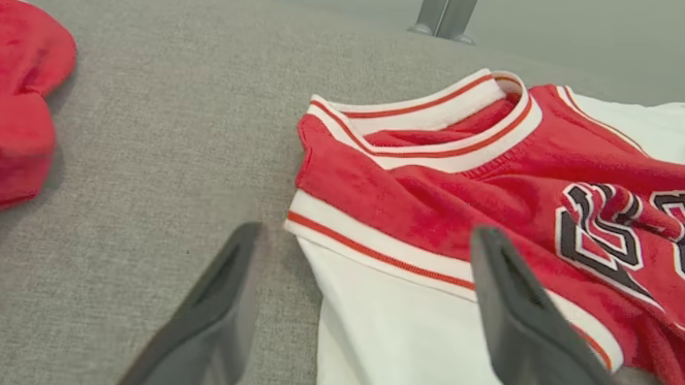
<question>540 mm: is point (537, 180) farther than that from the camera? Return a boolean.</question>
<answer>false</answer>
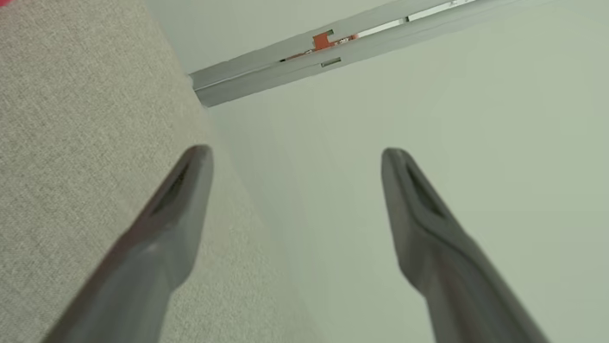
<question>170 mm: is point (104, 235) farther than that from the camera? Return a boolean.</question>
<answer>true</answer>
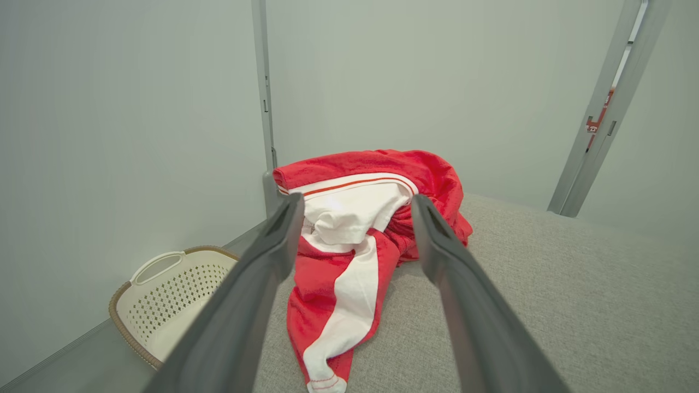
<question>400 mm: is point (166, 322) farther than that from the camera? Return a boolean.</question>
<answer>true</answer>
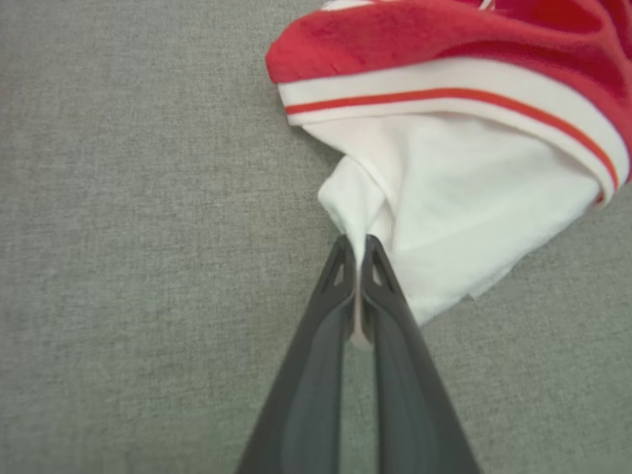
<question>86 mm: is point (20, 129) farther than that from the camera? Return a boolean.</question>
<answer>true</answer>
